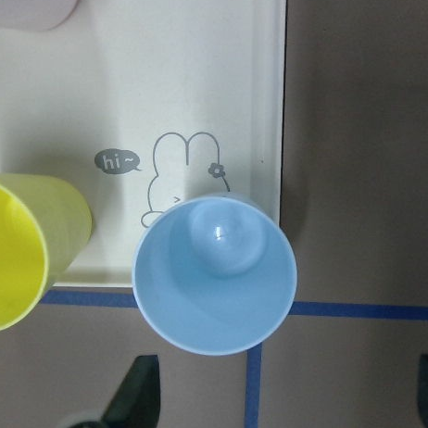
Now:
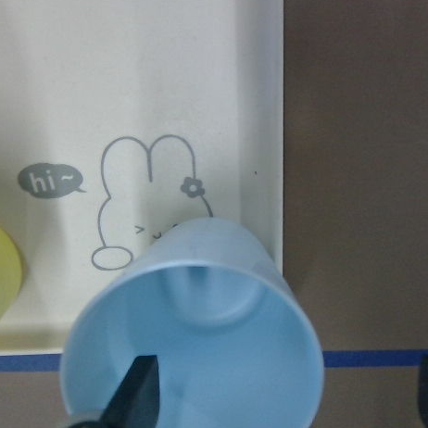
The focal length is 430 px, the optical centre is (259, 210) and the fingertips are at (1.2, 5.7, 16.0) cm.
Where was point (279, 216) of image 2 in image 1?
[277, 192]
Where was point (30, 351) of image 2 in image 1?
[93, 285]
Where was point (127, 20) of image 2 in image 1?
[178, 52]
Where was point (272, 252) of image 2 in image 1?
[272, 217]
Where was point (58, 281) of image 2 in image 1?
[116, 236]
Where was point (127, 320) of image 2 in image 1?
[167, 255]
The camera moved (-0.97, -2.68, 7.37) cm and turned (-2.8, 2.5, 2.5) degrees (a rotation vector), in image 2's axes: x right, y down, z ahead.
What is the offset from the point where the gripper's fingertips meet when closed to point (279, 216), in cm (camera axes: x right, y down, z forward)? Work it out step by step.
Same point in image 1: (277, 192)
Lens distortion: small
Without the rotation = (277, 192) rotated by (2.8, -2.5, -2.5) degrees = (257, 171)
Disparity in y = 171 - 216 = -45 px
Pixels from centre = 171 - 210 = -39 px
Depth = (focal length · move down - pixels from centre · move ahead) / disparity = (430 · (-2.68) - (-39) · 7.37) / (-45) = (-1152.4 - (-287.43)) / (-45) = -864.97 / (-45) = 19.2 cm
Right of the camera = (x - centre x) · depth / focal length = (279 - 259) · 19.2 / 430 = 0.9 cm
Down from the camera = (y - centre y) · depth / focal length = (216 - 210) · 19.2 / 430 = 0.3 cm
From the fingertips = (right, down, depth) - fingertips = (0.9, 0.3, 19.2) - (1.2, 5.7, 16.0) = (-0.3, -5.4, 3.2) cm
Between the fingers? no
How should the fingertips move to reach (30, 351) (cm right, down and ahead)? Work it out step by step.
Same point in image 1: (93, 285)
Lens distortion: small
Without the rotation = (93, 285) rotated by (2.8, -2.5, -2.5) degrees = (75, 272)
Disparity in y = 272 - 351 = -79 px
Pixels from centre = 272 - 210 = 62 px
Depth = (focal length · move down - pixels from centre · move ahead) / disparity = (430 · (-2.68) - 62 · 7.37) / (-79) = (-1152.4 - 456.94) / (-79) = -1609.34 / (-79) = 20.4 cm
Right of the camera = (x - centre x) · depth / focal length = (30 - 259) · 20.4 / 430 = -10.9 cm
Down from the camera = (y - centre y) · depth / focal length = (351 - 210) · 20.4 / 430 = 6.7 cm
From the fingertips = (right, down, depth) - fingertips = (-10.9, 6.7, 20.4) - (1.2, 5.7, 16.0) = (-12.1, 1.0, 4.4) cm
Between the fingers? no
